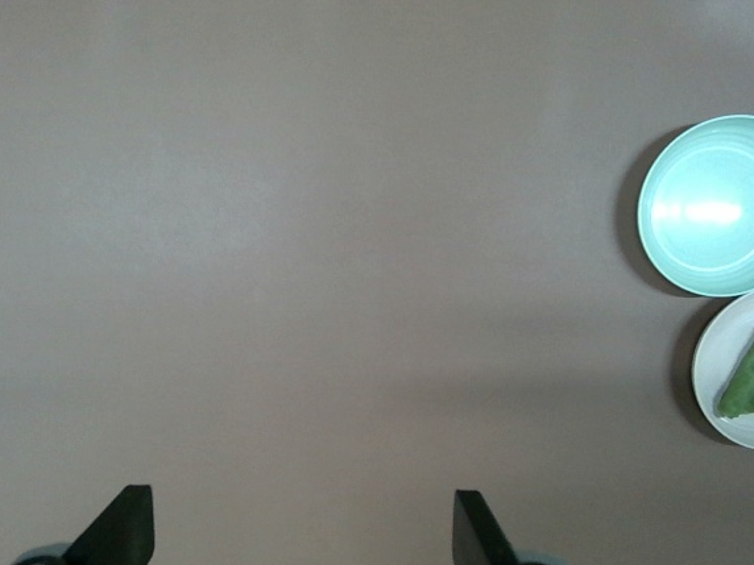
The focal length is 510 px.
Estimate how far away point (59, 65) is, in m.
0.59
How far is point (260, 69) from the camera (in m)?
0.59
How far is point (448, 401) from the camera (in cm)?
62.8
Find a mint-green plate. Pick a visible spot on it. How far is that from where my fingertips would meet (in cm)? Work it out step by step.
Where the fingertips would meet: at (304, 514), depth: about 16.4 cm
Mint-green plate: at (696, 196), depth: about 58.6 cm
Forward = object depth - fingertip depth = 58.6 - 16.4 = 42.2 cm
Right of the fingertips: about 42.7 cm
Down from the fingertips: about -20.7 cm
Distance = sqrt(forward^2 + right^2 + down^2) = sqrt(42.2^2 + 42.7^2 + (-20.7)^2) = 63.5 cm
